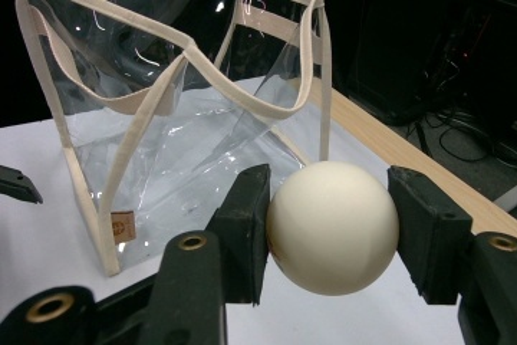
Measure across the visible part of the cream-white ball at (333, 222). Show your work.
Physical size ≈ 3.9 cm
Edge pixels: (333, 161), (333, 295)
Apparent size = 295 − 161 = 134 px
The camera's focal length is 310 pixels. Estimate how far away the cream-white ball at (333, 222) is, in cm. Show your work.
Depth = focal length × physical size / apparent size = 310 × 3.9 / 134 = 9.0 cm
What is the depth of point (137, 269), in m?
0.284
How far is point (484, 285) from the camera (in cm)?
6.1
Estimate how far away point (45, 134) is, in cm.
39.7
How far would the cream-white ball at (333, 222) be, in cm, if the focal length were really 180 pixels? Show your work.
Depth = focal length × physical size / apparent size = 180 × 3.9 / 134 = 5.2 cm
